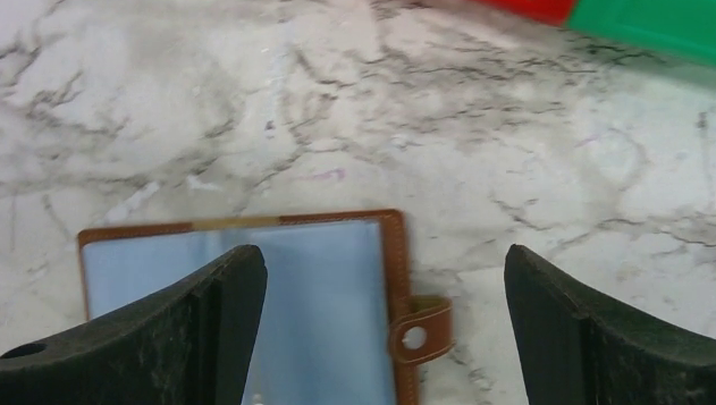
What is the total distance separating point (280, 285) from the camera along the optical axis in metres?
0.229

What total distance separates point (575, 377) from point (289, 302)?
0.159 metres

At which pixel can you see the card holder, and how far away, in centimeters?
(325, 317), 22.6 centimeters

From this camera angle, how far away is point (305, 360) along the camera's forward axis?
22.9 centimetres

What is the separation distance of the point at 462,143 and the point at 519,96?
3.2 centimetres

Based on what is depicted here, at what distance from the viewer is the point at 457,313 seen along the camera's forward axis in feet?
0.741

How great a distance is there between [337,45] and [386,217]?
81mm

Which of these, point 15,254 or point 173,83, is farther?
point 15,254

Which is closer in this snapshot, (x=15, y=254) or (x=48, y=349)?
(x=48, y=349)

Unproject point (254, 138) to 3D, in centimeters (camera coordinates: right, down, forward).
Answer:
(-4.8, -3.0, 23.5)

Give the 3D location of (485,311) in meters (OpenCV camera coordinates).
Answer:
(0.059, 0.050, 0.224)

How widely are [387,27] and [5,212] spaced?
211 millimetres

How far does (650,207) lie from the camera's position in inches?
8.17

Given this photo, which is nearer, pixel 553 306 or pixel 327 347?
pixel 553 306

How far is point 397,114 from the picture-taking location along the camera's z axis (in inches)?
8.77

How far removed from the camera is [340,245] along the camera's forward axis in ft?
0.732

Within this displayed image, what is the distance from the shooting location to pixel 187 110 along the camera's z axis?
0.239 meters

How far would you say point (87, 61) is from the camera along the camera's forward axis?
24.5 cm
